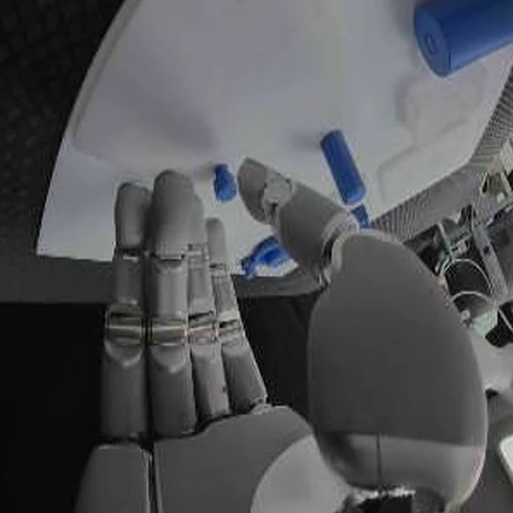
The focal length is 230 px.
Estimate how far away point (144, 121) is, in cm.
8.8
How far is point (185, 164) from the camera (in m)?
0.122
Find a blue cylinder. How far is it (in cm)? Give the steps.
Location: (334, 145)
Edge pixels: (329, 134), (356, 201)
Span in pixels = √((356 - 329)² + (201 - 134)²) = 72 px
Actual span ≈ 3.9 cm
Depth = focal length × actual span / span in pixels = 230 × 3.9 / 72 = 12.5 cm
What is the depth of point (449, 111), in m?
0.156
